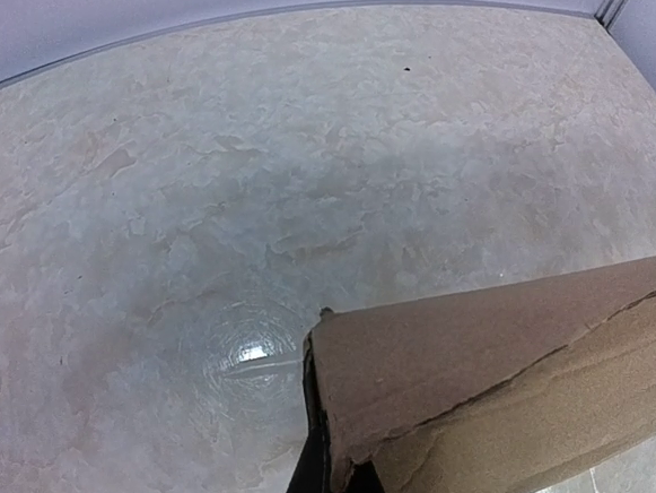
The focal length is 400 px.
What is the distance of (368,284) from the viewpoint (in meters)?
0.309

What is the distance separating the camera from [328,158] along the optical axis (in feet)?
1.160

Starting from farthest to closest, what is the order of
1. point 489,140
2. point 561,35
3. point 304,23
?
point 561,35
point 304,23
point 489,140

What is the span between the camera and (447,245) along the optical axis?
32.6 cm

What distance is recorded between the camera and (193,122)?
36.3cm

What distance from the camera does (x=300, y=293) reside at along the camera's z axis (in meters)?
0.302

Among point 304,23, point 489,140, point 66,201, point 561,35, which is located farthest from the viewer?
point 561,35

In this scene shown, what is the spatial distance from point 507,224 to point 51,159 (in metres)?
0.457

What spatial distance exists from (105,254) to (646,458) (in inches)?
20.68

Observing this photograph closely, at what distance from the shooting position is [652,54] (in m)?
0.500

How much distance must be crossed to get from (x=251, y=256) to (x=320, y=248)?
2.17 inches

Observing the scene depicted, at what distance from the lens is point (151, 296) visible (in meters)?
0.293

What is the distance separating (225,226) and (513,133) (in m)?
0.308

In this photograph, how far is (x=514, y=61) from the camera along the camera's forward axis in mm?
439

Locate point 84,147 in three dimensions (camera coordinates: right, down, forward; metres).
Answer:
(-0.249, -0.100, 0.347)

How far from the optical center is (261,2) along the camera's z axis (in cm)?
45.8

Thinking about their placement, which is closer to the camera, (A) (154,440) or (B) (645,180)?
(A) (154,440)

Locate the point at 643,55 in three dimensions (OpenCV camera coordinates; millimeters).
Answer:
(588, -354, 520)

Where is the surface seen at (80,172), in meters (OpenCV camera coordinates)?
(-0.242, -0.072, 0.335)

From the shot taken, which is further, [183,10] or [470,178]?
[183,10]

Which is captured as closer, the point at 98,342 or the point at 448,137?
the point at 98,342

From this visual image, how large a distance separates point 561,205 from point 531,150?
6.7 centimetres

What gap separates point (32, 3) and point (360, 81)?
0.427 m
